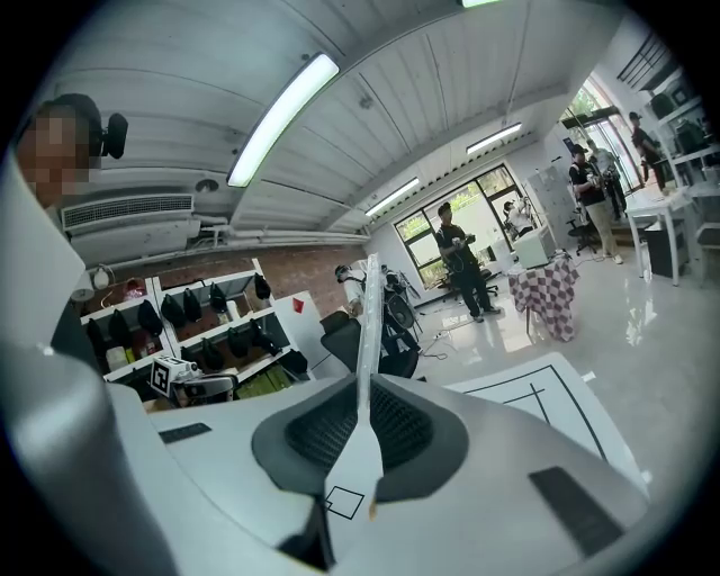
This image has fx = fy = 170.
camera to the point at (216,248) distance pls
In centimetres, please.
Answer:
182.8cm
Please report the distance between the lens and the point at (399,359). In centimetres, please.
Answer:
162.5cm
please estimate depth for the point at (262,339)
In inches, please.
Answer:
54.6in
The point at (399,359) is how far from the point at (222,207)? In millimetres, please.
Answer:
2863mm
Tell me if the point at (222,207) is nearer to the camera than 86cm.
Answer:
Nope
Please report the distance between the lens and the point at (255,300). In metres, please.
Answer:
2.136m
